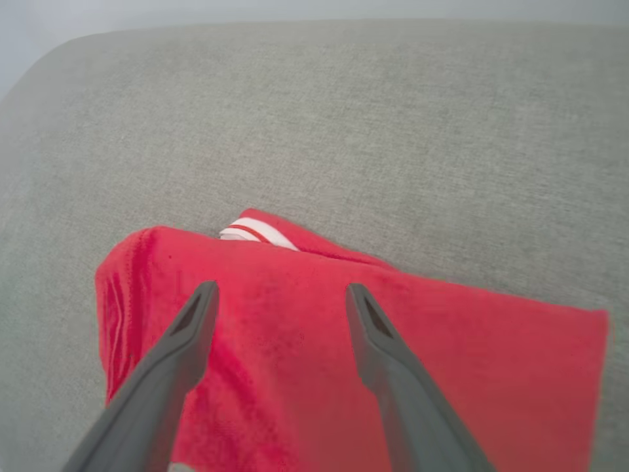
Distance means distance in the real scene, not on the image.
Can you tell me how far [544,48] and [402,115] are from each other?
115mm

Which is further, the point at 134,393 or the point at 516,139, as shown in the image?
the point at 516,139

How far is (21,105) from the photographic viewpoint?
0.403m

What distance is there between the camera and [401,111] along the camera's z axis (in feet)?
0.766

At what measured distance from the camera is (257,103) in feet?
0.883

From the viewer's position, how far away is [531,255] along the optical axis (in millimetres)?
175

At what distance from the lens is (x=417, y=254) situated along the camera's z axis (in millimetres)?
185

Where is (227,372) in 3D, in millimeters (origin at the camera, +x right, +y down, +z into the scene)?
(-45, 70, 162)

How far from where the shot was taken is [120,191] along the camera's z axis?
258 mm

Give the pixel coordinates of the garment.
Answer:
(291, 328)

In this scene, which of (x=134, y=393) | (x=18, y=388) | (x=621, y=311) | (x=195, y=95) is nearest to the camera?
(x=134, y=393)

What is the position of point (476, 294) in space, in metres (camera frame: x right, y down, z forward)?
(0.074, 0.027, 0.157)

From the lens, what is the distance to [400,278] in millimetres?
165

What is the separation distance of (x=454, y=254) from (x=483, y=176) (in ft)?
0.174

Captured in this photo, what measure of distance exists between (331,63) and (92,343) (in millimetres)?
288

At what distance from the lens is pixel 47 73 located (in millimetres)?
434

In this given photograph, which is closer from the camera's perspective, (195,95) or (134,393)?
(134,393)

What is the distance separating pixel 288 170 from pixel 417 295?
4.74 inches
